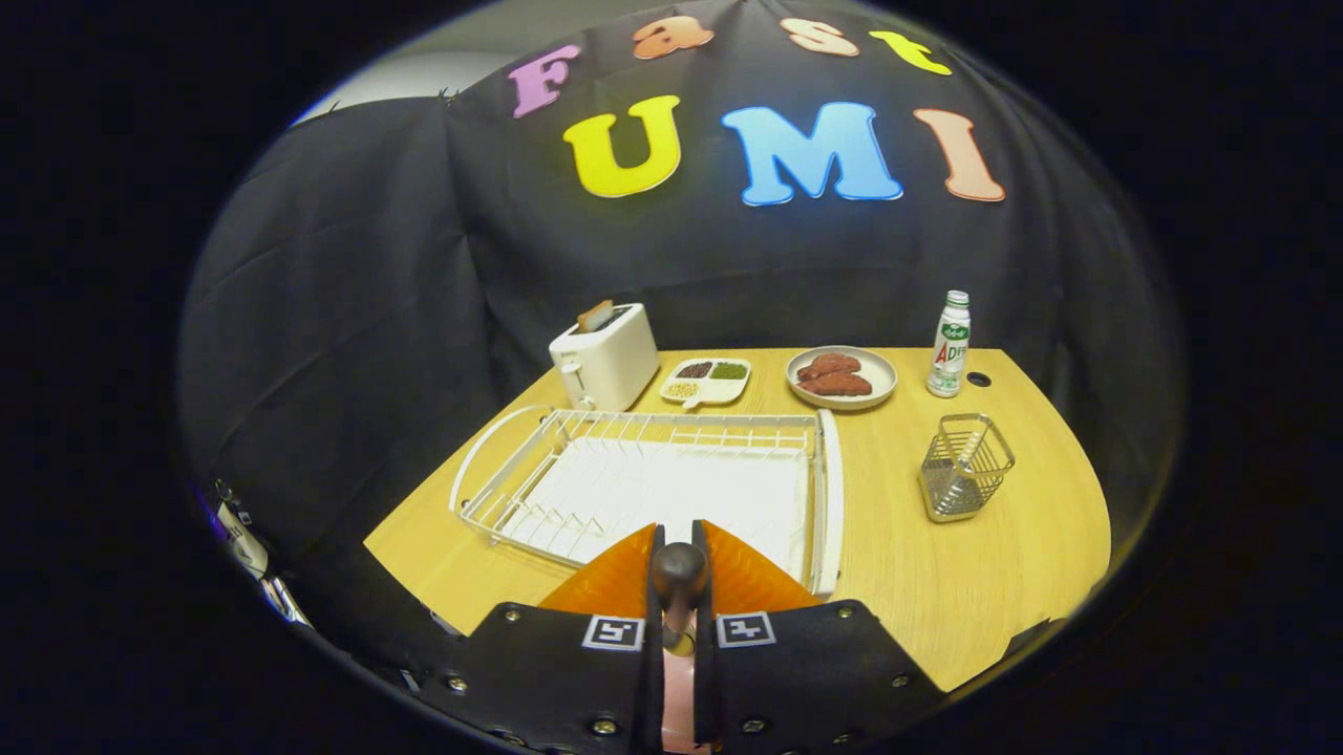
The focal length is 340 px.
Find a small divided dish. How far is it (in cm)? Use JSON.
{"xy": [706, 381], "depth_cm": 64.9}
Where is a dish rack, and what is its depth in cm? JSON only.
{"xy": [613, 470], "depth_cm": 46.3}
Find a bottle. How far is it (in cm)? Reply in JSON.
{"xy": [953, 326], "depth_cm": 40.4}
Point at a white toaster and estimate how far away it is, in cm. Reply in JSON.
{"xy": [603, 360], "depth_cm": 55.4}
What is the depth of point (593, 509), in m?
0.394
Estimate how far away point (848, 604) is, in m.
0.061
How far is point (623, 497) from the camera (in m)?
0.407
